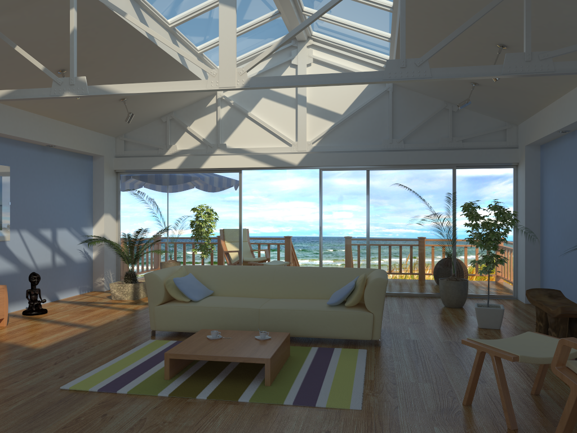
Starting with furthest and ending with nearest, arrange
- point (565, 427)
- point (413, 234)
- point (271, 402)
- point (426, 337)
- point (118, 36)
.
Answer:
point (413, 234), point (118, 36), point (426, 337), point (271, 402), point (565, 427)

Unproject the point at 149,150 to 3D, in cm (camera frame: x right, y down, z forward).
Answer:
(-232, -110, 835)

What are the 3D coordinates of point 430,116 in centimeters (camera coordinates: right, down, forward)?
(214, -150, 753)

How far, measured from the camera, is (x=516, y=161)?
727 centimetres

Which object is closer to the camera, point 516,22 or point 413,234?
point 516,22

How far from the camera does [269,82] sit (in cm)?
394

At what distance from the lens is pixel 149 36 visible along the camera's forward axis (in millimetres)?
5726

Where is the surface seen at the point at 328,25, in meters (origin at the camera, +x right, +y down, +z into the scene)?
(0.57, -2.73, 7.12)

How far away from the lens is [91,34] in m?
5.20

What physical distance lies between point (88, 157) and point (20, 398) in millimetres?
5375

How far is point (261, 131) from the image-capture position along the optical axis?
317 inches

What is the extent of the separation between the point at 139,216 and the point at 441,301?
16.5ft

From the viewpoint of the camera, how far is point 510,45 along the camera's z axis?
478 centimetres

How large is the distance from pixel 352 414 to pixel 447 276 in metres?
4.89

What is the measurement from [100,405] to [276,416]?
116cm

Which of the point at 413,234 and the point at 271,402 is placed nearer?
the point at 271,402

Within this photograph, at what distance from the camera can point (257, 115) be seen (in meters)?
8.07

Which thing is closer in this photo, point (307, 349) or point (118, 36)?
point (307, 349)

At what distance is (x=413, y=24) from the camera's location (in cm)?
515

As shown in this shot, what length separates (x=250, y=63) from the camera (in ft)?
13.0

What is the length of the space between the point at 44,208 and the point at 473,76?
587 cm

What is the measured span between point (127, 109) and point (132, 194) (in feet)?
5.31

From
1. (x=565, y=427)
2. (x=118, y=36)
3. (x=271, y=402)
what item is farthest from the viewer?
(x=118, y=36)
